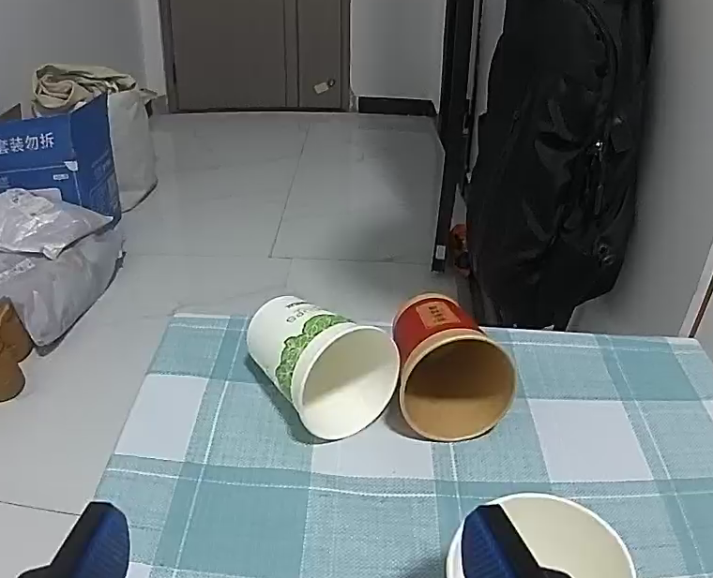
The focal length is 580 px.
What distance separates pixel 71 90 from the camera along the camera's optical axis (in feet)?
4.014

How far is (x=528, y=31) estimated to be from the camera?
52.4cm

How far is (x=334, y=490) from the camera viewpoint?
0.257 meters

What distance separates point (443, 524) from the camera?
243 mm

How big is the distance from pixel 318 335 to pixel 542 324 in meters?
0.456

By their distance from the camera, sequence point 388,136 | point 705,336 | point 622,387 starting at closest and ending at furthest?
point 622,387 < point 705,336 < point 388,136

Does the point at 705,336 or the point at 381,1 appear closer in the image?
the point at 705,336

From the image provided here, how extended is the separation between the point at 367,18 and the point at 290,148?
67.5 cm

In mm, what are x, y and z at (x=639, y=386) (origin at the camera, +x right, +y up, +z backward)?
(181, -56, -332)

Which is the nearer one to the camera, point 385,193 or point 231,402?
point 231,402

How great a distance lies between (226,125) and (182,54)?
0.412m

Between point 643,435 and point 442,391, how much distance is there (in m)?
0.123

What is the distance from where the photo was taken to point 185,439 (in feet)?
0.906

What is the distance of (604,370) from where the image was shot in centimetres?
34.5

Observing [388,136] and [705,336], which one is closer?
[705,336]

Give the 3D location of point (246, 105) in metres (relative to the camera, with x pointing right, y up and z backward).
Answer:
(-0.430, 0.759, -2.251)

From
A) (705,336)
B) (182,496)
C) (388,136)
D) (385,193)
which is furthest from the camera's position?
(388,136)

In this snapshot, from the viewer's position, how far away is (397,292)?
1.108 metres

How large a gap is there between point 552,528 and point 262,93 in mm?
2265

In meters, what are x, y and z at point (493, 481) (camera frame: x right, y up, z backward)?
(0.069, -0.092, -0.267)

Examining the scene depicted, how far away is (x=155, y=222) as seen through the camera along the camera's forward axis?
1.326 metres

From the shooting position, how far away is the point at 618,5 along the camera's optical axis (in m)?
0.438

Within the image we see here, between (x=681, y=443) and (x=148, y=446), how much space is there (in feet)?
0.973
